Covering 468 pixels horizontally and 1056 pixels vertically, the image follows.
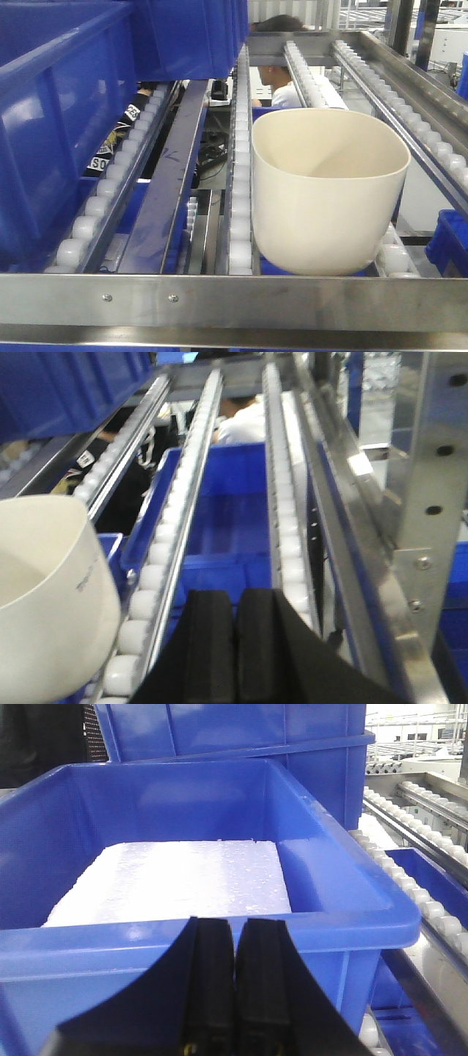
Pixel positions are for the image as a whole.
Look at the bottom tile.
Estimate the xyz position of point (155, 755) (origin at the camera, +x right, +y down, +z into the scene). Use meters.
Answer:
(-0.119, -0.182, 0.611)

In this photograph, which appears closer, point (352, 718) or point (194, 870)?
point (194, 870)

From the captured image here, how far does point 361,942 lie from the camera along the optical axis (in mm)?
183

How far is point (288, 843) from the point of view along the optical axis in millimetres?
452

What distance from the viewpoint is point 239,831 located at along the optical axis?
64.3 centimetres

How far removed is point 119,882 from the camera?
43.0cm

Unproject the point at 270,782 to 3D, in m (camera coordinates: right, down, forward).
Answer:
(0.070, -0.128, 0.569)

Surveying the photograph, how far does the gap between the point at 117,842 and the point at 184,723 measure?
0.233 metres

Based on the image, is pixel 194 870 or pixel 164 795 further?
pixel 164 795

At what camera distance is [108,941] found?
0.576 ft

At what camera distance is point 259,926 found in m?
0.108

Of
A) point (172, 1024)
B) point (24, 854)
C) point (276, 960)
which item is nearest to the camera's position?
point (172, 1024)

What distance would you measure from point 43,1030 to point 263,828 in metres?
0.482

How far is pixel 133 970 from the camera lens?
0.176 meters

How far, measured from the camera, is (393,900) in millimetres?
202

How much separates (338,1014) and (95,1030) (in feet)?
0.159

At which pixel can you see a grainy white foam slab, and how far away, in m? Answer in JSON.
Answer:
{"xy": [179, 882], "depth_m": 0.421}

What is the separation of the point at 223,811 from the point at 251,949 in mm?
543
